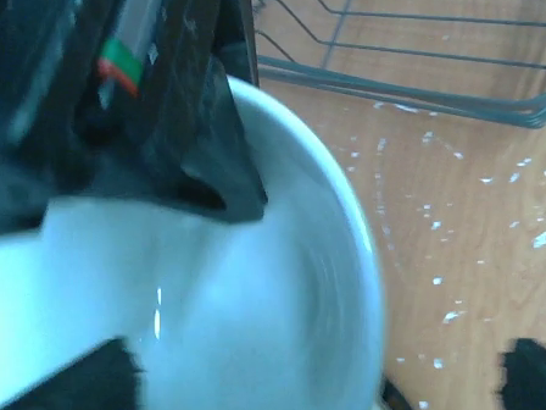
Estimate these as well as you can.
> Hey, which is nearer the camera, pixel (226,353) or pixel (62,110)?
pixel (62,110)
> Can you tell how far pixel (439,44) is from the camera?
371 millimeters
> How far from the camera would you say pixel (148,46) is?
81 millimeters
